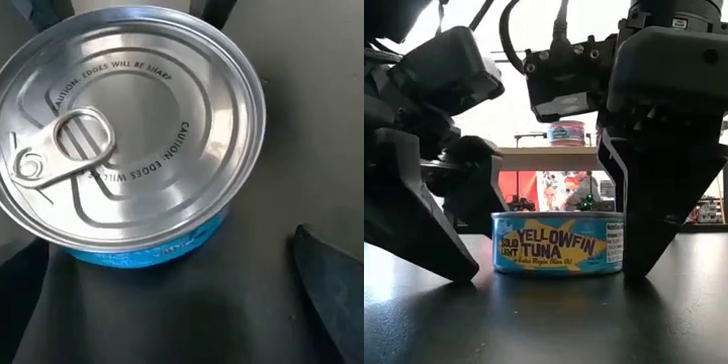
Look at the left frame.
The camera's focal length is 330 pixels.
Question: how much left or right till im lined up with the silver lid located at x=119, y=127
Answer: left: 0.017 m

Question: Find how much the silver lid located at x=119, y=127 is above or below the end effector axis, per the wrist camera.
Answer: up: 0.039 m

